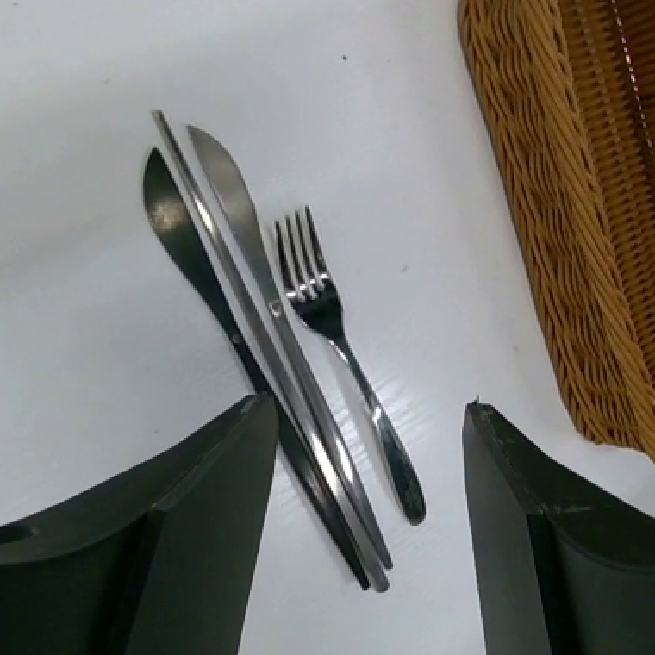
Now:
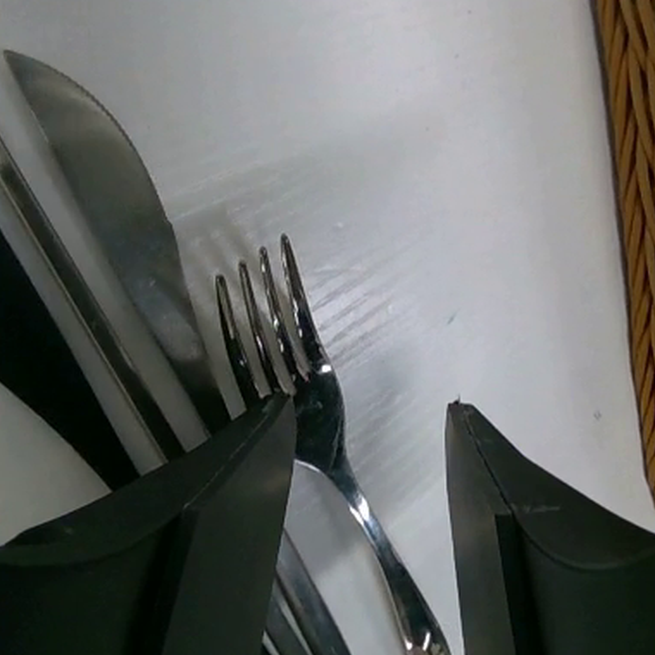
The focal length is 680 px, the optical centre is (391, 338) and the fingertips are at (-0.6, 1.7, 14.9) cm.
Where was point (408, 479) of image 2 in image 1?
[386, 366]
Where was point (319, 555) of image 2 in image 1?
[332, 399]
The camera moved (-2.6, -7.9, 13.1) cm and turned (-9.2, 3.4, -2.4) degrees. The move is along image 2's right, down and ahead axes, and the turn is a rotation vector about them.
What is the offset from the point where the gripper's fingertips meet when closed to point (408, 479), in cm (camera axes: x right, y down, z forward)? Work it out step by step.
In image 1: (386, 366)
Lens distortion: small
With the camera's turn undone = (386, 366) rotated by (9.2, -3.4, 2.4) degrees = (346, 255)
Disparity in y = 255 - 479 = -224 px
Pixels from centre = 255 - 338 = -83 px
Depth = (focal length * move down - pixels from centre * move ahead) / disparity = (680 * (-7.9) - (-83) * 13.1) / (-224) = (-5372 - (-1087.3)) / (-224) = -4284.7 / (-224) = 19.1 cm
Right of the camera = (x - centre x) * depth / focal length = (408 - 391) * 19.1 / 680 = 0.5 cm
Down from the camera = (y - centre y) * depth / focal length = (479 - 338) * 19.1 / 680 = 4.0 cm
From the fingertips = (right, down, depth) - fingertips = (0.5, 4.0, 19.1) - (-0.6, 1.7, 14.9) = (1.1, 2.3, 4.2) cm
Between the fingers? no
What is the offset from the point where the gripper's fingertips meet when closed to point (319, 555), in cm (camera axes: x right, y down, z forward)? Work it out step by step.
In image 1: (332, 399)
Lens distortion: small
With the camera's turn undone = (332, 399) rotated by (9.2, -3.4, 2.4) degrees = (291, 286)
Disparity in y = 286 - 555 = -269 px
Pixels from centre = 286 - 338 = -52 px
Depth = (focal length * move down - pixels from centre * move ahead) / disparity = (680 * (-7.9) - (-52) * 13.1) / (-269) = (-5372 - (-681.2)) / (-269) = -4690.8 / (-269) = 17.4 cm
Right of the camera = (x - centre x) * depth / focal length = (319 - 391) * 17.4 / 680 = -1.8 cm
Down from the camera = (y - centre y) * depth / focal length = (555 - 338) * 17.4 / 680 = 5.6 cm
From the fingertips = (right, down, depth) - fingertips = (-1.8, 5.6, 17.4) - (-0.6, 1.7, 14.9) = (-1.2, 3.9, 2.5) cm
Between the fingers? no
